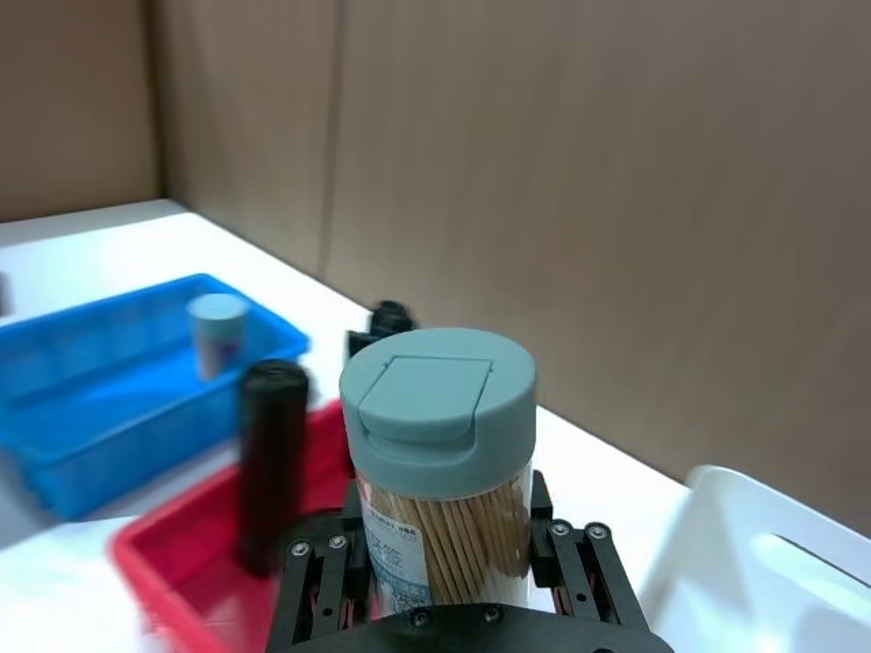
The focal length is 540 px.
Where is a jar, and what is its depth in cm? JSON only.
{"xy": [437, 400], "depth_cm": 10.9}
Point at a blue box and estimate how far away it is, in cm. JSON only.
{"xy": [106, 404], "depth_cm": 49.1}
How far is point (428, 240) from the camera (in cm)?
62.2
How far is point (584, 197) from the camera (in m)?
0.495
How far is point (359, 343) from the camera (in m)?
0.396
